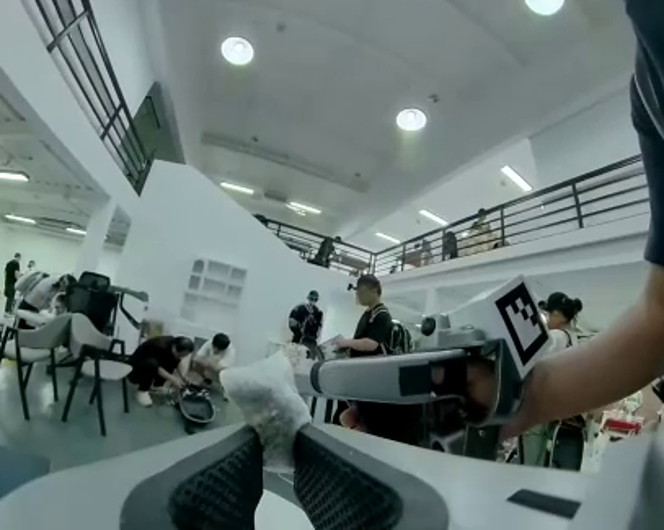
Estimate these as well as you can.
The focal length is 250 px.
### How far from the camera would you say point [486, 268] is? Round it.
Approximately 457cm.

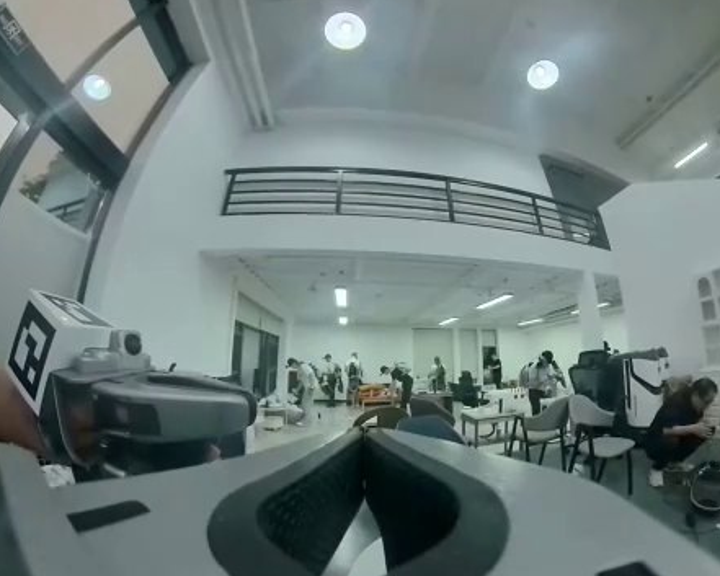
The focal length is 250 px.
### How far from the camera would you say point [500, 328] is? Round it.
Approximately 644cm.

